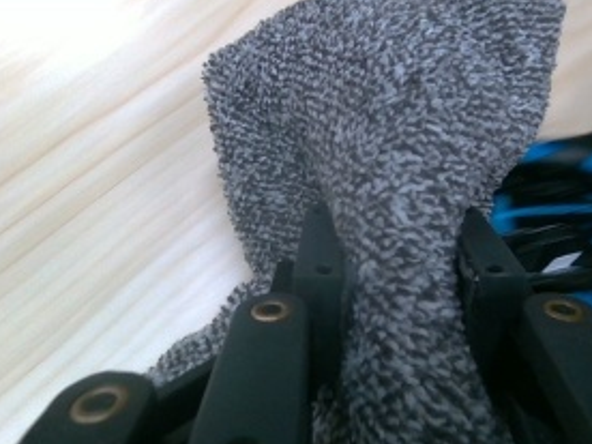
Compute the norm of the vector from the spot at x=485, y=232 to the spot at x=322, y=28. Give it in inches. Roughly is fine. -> 3 inches
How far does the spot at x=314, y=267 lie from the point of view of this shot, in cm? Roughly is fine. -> 8 centimetres
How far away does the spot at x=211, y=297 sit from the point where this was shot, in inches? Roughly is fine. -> 6 inches
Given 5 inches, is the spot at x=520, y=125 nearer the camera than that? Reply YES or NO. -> YES
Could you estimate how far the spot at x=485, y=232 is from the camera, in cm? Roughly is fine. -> 8 centimetres
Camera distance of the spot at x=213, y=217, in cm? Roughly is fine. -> 16 centimetres
